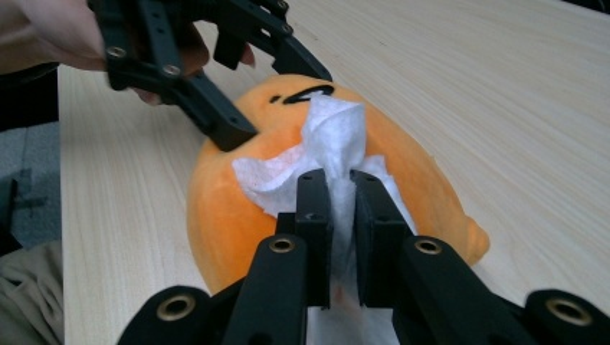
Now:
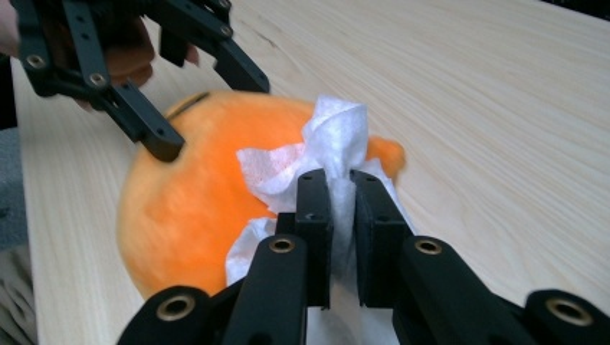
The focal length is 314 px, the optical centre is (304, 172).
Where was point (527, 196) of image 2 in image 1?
[589, 232]
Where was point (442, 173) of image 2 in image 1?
[489, 199]
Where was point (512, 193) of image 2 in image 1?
[571, 227]
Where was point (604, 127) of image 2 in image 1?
out of view
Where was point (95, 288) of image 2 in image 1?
[121, 299]
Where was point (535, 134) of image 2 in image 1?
[598, 161]
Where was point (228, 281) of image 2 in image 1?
hidden
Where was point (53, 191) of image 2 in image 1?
[87, 195]
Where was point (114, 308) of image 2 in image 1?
hidden
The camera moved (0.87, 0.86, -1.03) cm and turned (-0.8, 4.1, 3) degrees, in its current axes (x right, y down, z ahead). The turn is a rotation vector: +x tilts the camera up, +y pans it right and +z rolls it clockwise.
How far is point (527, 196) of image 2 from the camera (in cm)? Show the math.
Match in image 1: (589, 232)
Lens distortion: small
Corrected for the turn = (589, 232) rotated by (0.8, -4.1, -3) degrees = (552, 211)
Disparity in x = 552 − 527 = 25 px
Pixels from centre = 552 − 304 = 248 px
Depth = (focal length × move right − pixels from centre × move ahead) ÷ disparity = (314 × 0.87 − 248 × (-1.03)) ÷ 25 = (273.18 − (-255.44)) ÷ 25 = 528.62 ÷ 25 = 21.1 cm
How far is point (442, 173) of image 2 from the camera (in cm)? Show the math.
Match in image 1: (489, 199)
Lens distortion: small
Corrected for the turn = (489, 199) rotated by (0.8, -4.1, -3) degrees = (461, 185)
Disparity in x = 461 − 442 = 19 px
Pixels from centre = 461 − 304 = 157 px
Depth = (focal length × move right − pixels from centre × move ahead) ÷ disparity = (314 × 0.87 − 157 × (-1.03)) ÷ 19 = (273.18 − (-161.71)) ÷ 19 = 434.89 ÷ 19 = 22.9 cm
